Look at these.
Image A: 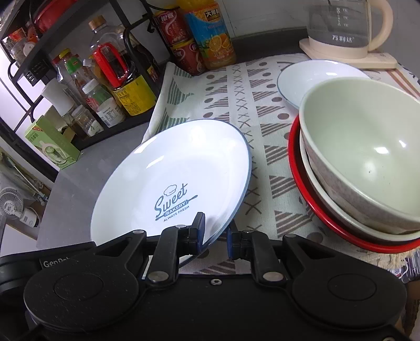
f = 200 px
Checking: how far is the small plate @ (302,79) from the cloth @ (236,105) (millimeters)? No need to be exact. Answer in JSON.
{"estimate_mm": 126}
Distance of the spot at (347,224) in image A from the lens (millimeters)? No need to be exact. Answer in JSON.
{"estimate_mm": 94}
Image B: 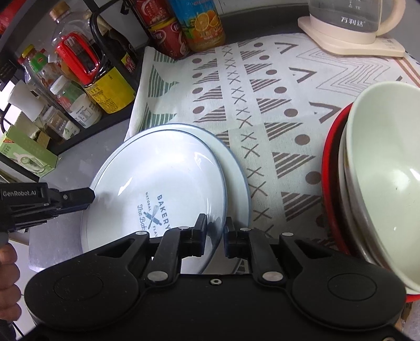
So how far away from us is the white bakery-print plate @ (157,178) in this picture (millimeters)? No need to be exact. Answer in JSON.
{"estimate_mm": 188}
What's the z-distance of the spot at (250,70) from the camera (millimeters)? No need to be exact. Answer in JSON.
{"estimate_mm": 276}
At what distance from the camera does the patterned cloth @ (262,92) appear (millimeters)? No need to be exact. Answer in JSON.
{"estimate_mm": 247}
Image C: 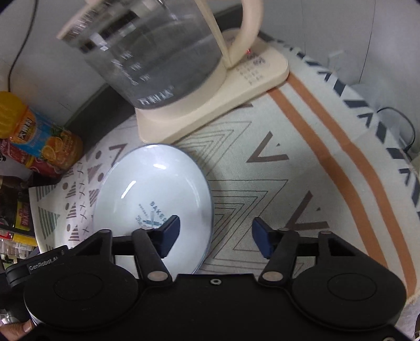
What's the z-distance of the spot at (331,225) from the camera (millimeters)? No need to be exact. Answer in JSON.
{"estimate_mm": 154}
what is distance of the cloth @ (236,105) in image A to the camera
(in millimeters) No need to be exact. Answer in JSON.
{"estimate_mm": 314}
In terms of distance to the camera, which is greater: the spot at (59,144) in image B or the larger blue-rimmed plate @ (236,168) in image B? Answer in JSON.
{"estimate": "spot at (59,144) in image B"}
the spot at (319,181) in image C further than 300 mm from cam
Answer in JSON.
{"estimate": false}
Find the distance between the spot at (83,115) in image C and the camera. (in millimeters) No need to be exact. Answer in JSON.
{"estimate_mm": 318}
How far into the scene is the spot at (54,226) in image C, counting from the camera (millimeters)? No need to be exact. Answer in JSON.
{"estimate_mm": 296}
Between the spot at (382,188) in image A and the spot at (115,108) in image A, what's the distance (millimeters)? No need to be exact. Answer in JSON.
{"estimate_mm": 498}
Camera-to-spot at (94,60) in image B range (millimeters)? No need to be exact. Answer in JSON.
{"estimate_mm": 220}
